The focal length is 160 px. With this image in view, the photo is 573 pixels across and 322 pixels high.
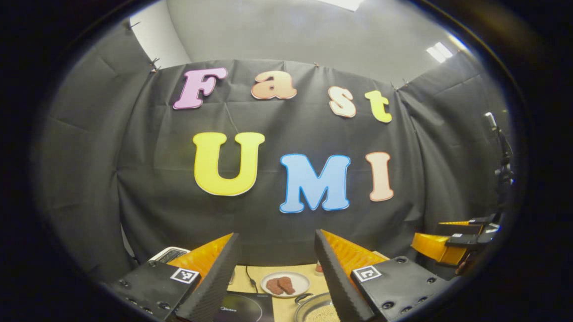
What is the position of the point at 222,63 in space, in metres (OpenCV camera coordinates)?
(-0.432, -0.793, 0.863)

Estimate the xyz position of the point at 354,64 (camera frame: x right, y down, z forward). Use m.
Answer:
(1.073, -1.663, 1.847)

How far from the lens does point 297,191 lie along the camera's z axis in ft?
2.37

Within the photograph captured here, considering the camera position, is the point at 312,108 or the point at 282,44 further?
the point at 282,44

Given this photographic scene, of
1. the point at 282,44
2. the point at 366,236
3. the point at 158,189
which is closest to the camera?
the point at 158,189

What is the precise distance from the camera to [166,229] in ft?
1.83

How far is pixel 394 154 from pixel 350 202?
50.7 cm

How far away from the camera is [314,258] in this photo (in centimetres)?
67.8

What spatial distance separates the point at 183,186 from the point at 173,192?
0.07m

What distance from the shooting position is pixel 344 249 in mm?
101

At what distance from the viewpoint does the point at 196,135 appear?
0.68 meters

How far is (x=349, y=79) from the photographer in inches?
39.77

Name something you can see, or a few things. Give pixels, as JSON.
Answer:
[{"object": "cable", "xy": [251, 280]}, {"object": "pot", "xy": [318, 320]}, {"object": "black induction cooktop", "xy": [244, 312]}]

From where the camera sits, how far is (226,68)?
2.790ft

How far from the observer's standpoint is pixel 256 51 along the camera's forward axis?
70.65 inches

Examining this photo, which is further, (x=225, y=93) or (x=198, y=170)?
(x=225, y=93)

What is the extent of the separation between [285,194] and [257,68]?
918 mm

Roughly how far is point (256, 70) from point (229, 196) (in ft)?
2.95
